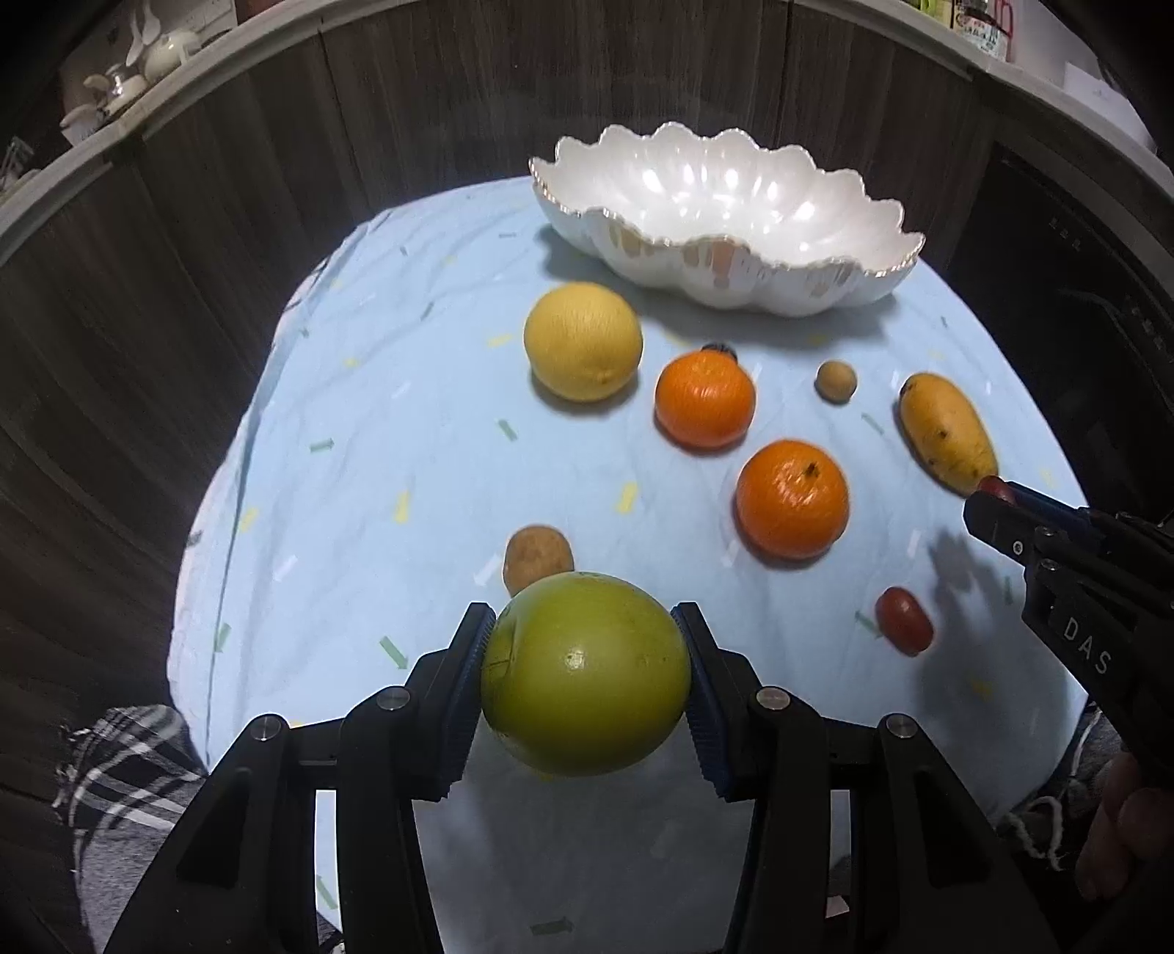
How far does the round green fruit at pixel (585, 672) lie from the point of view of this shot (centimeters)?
About 7.9 centimeters
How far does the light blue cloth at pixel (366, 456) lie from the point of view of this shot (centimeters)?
About 20.5 centimeters
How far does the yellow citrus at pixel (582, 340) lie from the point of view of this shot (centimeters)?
About 18.5 centimeters
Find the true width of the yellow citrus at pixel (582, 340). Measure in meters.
About 0.052 meters
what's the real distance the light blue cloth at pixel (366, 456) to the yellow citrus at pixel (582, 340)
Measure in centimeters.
About 11.8 centimeters
